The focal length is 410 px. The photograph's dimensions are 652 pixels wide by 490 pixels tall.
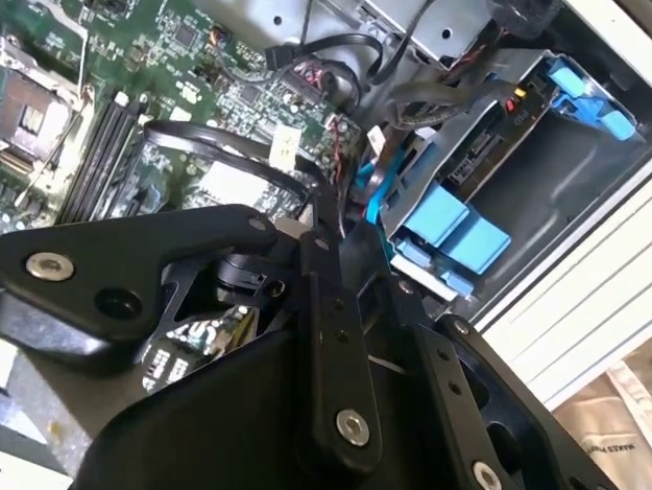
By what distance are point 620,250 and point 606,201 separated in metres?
0.248

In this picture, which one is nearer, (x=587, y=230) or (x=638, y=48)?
(x=638, y=48)

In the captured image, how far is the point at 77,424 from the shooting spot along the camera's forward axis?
58mm

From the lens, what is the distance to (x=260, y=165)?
18.6cm

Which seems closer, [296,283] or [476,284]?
[296,283]

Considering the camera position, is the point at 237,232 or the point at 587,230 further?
the point at 587,230

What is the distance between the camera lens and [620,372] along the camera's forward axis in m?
0.622

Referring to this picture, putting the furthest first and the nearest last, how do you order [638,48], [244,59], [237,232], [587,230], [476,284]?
[244,59]
[476,284]
[587,230]
[638,48]
[237,232]

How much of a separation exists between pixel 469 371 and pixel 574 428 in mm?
645

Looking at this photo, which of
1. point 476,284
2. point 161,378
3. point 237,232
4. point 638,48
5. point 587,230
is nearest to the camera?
point 237,232

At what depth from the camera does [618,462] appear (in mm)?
553

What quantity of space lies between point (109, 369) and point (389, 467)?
0.157 ft

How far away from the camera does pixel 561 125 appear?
0.847 ft

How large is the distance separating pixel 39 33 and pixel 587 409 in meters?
0.792

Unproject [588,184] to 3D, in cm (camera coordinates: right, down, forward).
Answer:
(13.6, -3.1, 21.2)

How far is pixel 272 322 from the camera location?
0.350 ft

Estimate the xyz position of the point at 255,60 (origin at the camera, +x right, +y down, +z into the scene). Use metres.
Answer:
(-0.052, -0.135, 0.301)

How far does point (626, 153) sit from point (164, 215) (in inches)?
8.49

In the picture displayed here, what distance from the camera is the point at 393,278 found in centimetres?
12.3

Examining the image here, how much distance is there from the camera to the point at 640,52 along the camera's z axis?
161 millimetres

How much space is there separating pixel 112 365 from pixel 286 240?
0.058 meters

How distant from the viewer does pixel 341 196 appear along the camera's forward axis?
0.271 m

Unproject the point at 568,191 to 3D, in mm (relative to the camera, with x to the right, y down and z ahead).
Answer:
(133, -29, 225)
